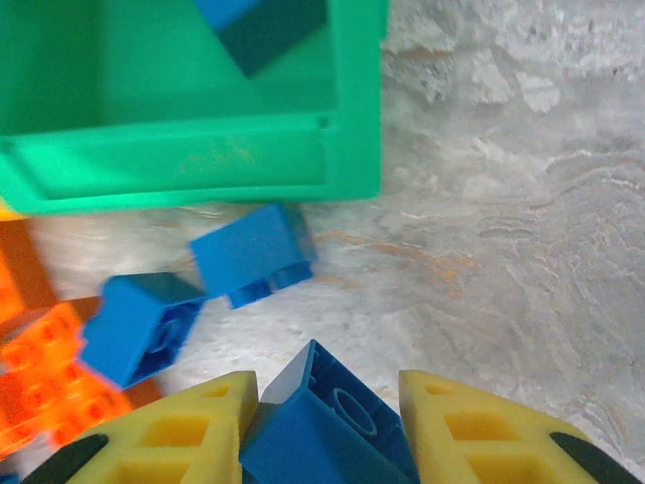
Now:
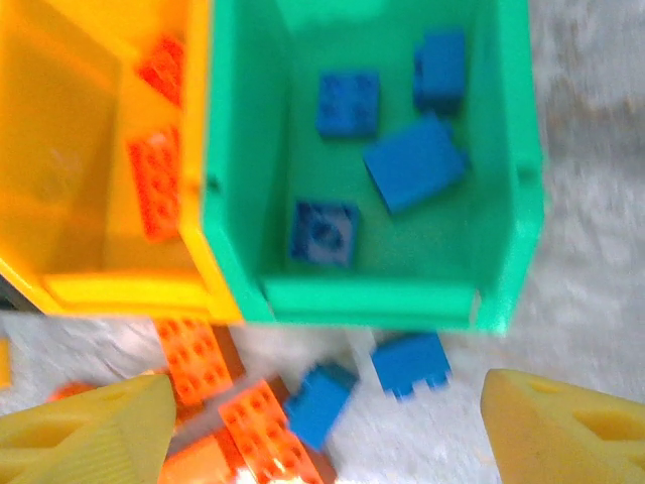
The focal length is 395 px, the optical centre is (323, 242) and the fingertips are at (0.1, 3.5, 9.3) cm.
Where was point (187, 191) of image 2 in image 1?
out of view
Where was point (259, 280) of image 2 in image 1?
[5, 140]
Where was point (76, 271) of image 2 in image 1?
out of view
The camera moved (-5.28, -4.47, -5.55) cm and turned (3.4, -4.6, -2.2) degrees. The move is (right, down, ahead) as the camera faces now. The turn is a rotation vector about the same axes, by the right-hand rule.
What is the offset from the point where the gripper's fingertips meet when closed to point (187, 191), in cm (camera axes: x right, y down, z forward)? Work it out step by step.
Match in image 1: out of view, so can't triangulate
Estimated depth ≈ 15.5 cm
Right of the camera = (x − centre x) × depth ÷ focal length = (187 − 323) × 15.5 ÷ 395 = -5.3 cm
Down from the camera = (y − centre y) × depth ÷ focal length = (191 − 242) × 15.5 ÷ 395 = -2.0 cm
Offset = (right, down, depth) − fingertips = (-5.3, -2.0, 15.5) − (0.1, 3.5, 9.3) = (-5.4, -5.5, 6.2) cm
Would the fingertips close on that exact spot? no
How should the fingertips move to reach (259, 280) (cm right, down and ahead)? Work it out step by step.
Match in image 1: (5, 140)
Lens distortion: small
With the camera's turn undone = (5, 140) rotated by (-3.4, 4.6, 2.2) degrees = (61, 159)
Disparity in x = 61 − 259 = -198 px
Pixels from centre = 61 − 323 = -262 px
Depth = (focal length × move right − pixels from centre × move ahead) ÷ disparity = (395 × (-5.28) − (-262) × (-5.55)) ÷ (-198) = (-2085.6 − 1454.1) ÷ (-198) = -3539.7 ÷ (-198) = 17.9 cm
Right of the camera = (x − centre x) × depth ÷ focal length = (259 − 323) × 17.9 ÷ 395 = -2.9 cm
Down from the camera = (y − centre y) × depth ÷ focal length = (280 − 242) × 17.9 ÷ 395 = 1.7 cm
Offset = (right, down, depth) − fingertips = (-2.9, 1.7, 17.9) − (0.1, 3.5, 9.3) = (-3.0, -1.8, 8.6) cm
Would the fingertips close on that exact spot? no
